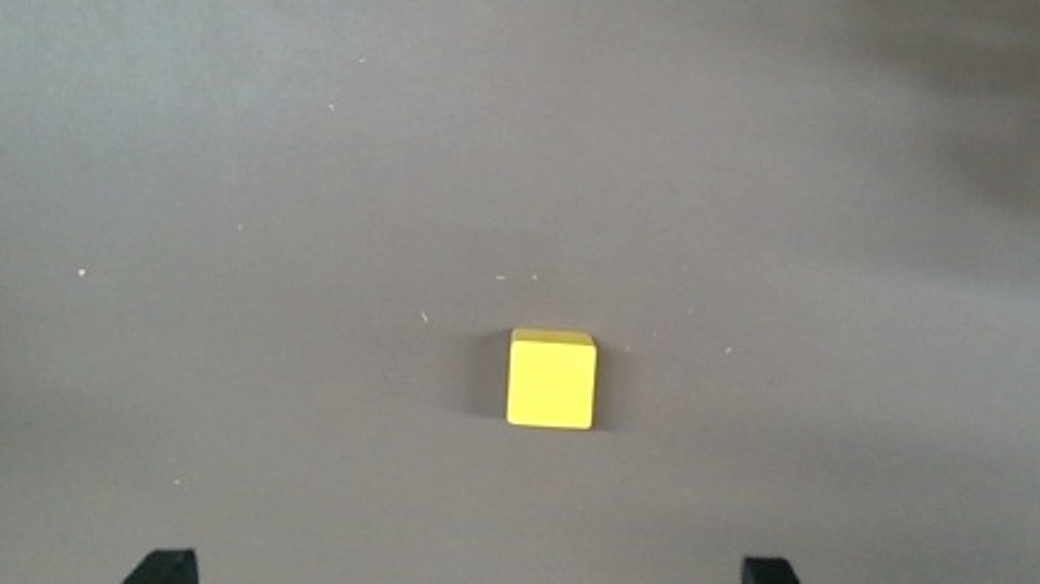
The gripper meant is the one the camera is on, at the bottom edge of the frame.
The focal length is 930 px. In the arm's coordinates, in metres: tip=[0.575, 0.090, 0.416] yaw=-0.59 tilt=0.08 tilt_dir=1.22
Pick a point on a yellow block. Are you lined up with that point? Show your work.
Yellow block: at (552, 365)
Spot straight below the gripper: (530, 314)
Gap right in the picture ≈ 0.013 m
Gap up in the picture ≈ -0.025 m
Picture right, in the arm's axes = (cos(yaw), sin(yaw)) = (cos(-0.59), sin(-0.59)) = (0.831, -0.556)
Picture up, in the arm's axes = (-sin(yaw), cos(yaw)) = (0.556, 0.831)
Move = gap right · picture right + gap up · picture up = 0.013 · (0.831, -0.556) + (-0.025) · (0.556, 0.831) = (-0.003, -0.028) m
Goal = tip + move = (0.575, 0.090) + (-0.003, -0.028) = (0.572, 0.062) m
Distance to move = √((-0.003)² + (-0.028)²) = 0.028 m
Lined up (within 0.02 m)? 0.028 ≥ 0.02, so no
